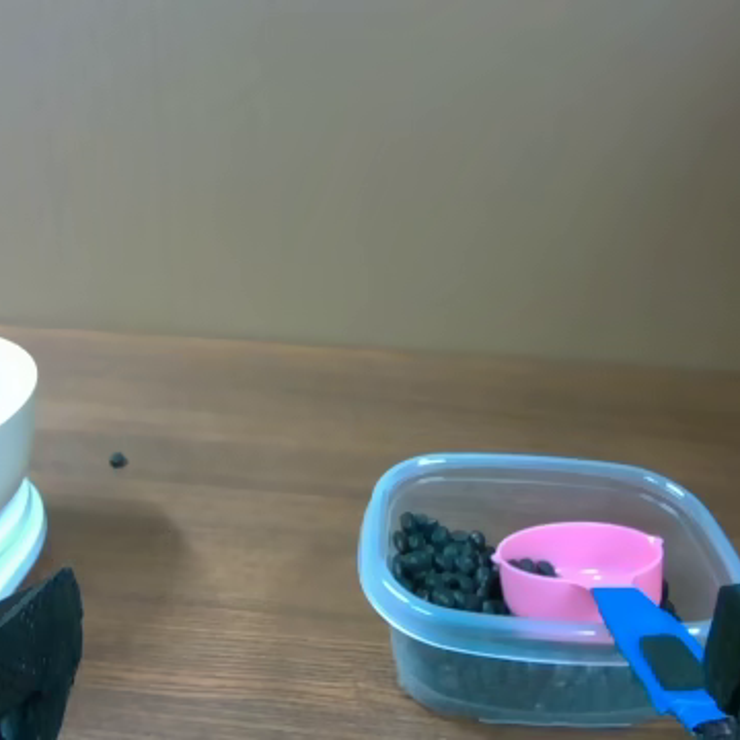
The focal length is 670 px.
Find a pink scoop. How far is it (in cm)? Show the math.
Pixel: (607, 556)
Edge pixels: (500, 572), (660, 572)
Span in pixels = 660 - 500 = 160 px
True span ≈ 7.2 cm
Distance from the camera = focal length * true span / span in pixels = 670 * 7.2 / 160 = 30.1 cm
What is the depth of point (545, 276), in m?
0.610
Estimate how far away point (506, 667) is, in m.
0.255
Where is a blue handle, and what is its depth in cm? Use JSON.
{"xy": [634, 617], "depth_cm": 23.7}
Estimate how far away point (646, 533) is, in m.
0.335
